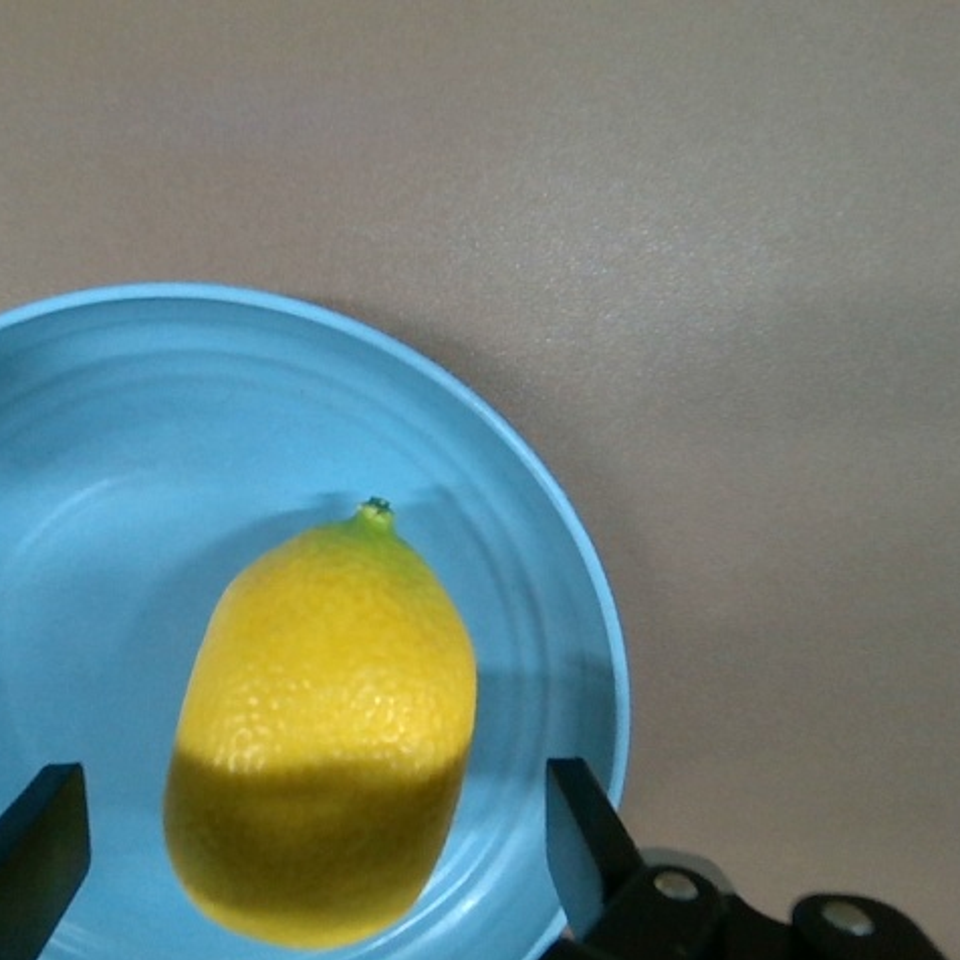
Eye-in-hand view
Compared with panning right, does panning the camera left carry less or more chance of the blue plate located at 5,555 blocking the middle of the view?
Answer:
More.
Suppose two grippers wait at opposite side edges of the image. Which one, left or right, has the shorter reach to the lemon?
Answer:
Left.
